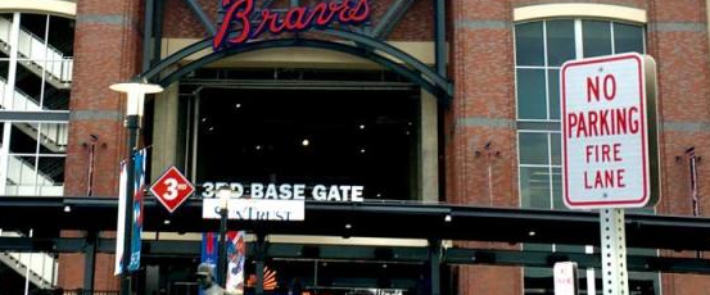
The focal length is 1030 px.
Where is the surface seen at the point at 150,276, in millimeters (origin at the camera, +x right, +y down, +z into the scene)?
(-8306, 5262, 41596)

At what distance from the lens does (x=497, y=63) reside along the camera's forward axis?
4051 centimetres

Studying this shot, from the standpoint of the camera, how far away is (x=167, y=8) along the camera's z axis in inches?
1692

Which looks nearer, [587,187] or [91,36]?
[587,187]

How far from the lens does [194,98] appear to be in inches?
1805

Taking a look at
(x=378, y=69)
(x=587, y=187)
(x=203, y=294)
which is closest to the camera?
(x=587, y=187)

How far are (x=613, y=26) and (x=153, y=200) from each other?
20155mm

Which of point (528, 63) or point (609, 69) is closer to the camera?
point (609, 69)

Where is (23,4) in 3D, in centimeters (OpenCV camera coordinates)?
(-1326, -575, 4047)

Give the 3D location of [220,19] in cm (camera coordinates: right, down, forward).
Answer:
(-540, -512, 4114)

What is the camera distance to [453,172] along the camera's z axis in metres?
41.2

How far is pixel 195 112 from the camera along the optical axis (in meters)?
45.5

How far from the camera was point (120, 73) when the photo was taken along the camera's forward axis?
130ft

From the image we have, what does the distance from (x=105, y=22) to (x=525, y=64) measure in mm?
16569

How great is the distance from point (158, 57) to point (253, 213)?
626 inches

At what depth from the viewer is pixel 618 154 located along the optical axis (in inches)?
187

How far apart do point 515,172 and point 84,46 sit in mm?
17337

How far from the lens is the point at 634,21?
136 feet

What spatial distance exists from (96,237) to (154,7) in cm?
1316

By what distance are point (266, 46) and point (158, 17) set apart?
488 centimetres

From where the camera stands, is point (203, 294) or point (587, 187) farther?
point (203, 294)

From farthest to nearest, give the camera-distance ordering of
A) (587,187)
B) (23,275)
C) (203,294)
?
(23,275), (203,294), (587,187)

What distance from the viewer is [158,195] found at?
2391 centimetres
